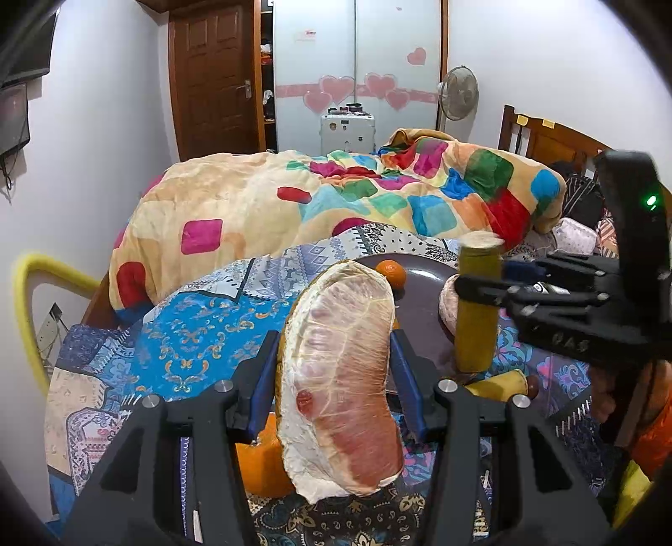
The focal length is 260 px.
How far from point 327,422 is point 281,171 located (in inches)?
29.54

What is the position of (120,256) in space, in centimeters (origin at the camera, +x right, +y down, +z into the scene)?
(-50.5, -3.3, 44.5)

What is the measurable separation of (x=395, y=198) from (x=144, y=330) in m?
0.552

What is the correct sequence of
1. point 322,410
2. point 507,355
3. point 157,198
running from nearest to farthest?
point 322,410 < point 507,355 < point 157,198

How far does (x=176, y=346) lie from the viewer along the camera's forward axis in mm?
229

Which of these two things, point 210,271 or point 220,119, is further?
point 220,119

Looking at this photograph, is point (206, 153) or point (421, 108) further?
point (206, 153)

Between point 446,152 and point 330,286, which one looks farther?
point 446,152

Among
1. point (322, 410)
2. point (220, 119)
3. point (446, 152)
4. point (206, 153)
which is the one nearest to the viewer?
point (322, 410)

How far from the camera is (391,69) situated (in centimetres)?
153.6

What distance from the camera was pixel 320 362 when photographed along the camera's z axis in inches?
3.82

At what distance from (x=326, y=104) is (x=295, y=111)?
23.8cm

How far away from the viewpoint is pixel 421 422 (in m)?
0.065

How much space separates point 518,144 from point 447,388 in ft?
5.723

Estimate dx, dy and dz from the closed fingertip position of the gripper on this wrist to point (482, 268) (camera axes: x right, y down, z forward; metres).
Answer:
(0.101, -0.037, 0.029)

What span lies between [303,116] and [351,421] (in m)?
2.018

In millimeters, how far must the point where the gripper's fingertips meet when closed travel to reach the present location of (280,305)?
158

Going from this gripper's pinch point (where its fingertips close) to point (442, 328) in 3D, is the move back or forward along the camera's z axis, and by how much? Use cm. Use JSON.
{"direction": "forward", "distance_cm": 11.2}

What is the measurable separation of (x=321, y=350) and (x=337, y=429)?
0.033m

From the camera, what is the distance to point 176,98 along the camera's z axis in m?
1.681

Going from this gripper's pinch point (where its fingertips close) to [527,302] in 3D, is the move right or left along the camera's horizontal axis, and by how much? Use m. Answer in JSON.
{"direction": "right", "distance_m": 0.104}

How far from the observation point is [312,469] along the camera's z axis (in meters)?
0.076

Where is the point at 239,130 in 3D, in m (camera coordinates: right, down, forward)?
(-0.927, -1.331, 2.061)

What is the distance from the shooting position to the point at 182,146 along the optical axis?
6.566 ft

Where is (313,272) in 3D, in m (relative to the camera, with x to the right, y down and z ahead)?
(-0.039, 0.003, 0.423)

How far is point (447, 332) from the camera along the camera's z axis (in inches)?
9.38

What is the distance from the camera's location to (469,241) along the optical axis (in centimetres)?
16.7
